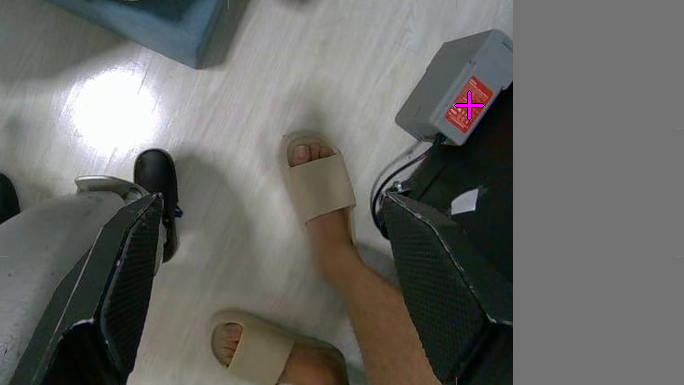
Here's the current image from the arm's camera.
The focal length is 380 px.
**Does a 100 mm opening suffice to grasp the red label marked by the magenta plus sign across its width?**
Yes.

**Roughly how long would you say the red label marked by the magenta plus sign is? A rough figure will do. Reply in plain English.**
The overall length of the red label marked by the magenta plus sign works out to 79 mm.

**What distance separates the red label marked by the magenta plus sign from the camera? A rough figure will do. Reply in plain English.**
The red label marked by the magenta plus sign sits 605 mm from the camera.

